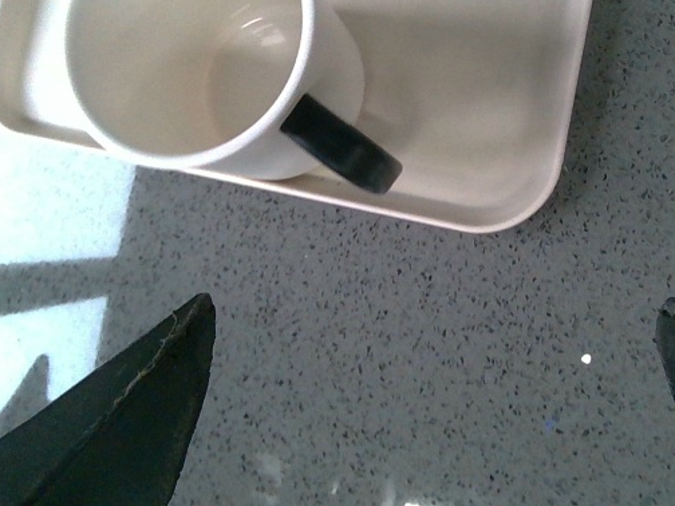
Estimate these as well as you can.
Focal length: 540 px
Q: Estimate how much forward motion is left before the fingertips draw level with the handle seen at (331, 139).
A: Still 8.8 cm.
Q: what sideways move puts the gripper in line with the mug seen at (212, 59)?
A: 9.9 cm left, approximately.
Q: In the photo, does the handle seen at (331, 139) appear to the left of the hand? Reply YES or NO.
A: YES
Q: How far does the hand need to go straight ahead to be even with the mug seen at (212, 59)?
A: Approximately 18.6 cm.
